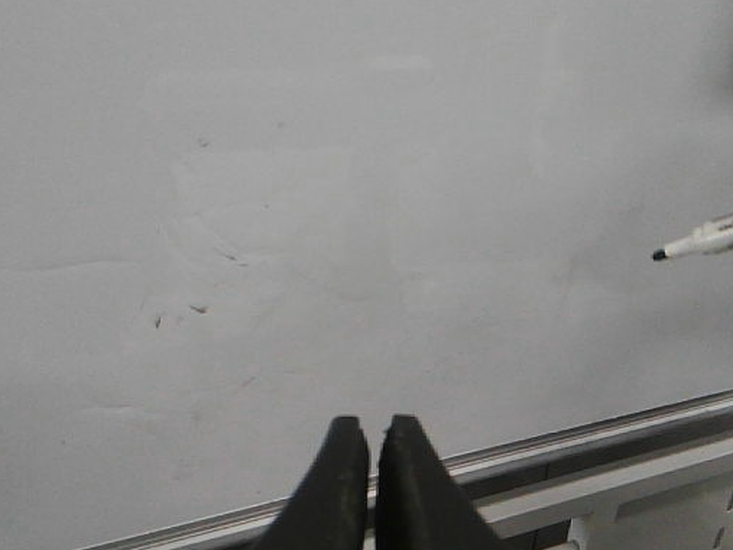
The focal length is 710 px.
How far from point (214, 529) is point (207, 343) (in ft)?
0.35

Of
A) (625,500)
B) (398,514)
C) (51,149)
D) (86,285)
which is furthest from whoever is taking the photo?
(625,500)

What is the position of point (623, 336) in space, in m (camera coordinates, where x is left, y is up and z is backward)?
(-0.150, -0.036, -0.416)

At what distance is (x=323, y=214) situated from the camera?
0.31m

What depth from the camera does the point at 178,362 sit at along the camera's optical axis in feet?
1.04

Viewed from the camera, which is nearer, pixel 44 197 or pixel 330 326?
pixel 44 197

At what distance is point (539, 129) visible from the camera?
0.34m

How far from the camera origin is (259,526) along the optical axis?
36.8 centimetres

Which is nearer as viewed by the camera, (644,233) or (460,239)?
(460,239)

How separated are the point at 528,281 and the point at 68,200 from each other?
222 mm

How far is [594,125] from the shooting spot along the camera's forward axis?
34.6 cm

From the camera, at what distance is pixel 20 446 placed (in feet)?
1.01

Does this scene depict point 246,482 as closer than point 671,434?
Yes

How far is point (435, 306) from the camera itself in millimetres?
355

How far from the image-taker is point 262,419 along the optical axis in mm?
345

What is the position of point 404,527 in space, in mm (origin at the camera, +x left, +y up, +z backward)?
(-4, -29, -82)

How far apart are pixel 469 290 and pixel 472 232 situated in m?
0.03

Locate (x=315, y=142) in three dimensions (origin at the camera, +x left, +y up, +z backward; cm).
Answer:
(2.1, 5.5, -29.7)

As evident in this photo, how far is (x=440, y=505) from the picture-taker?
8.5cm

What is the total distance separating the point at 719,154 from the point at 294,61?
24.4cm

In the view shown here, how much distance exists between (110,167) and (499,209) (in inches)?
6.99

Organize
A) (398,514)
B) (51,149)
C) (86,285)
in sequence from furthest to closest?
(86,285)
(51,149)
(398,514)

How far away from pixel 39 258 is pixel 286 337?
0.359ft
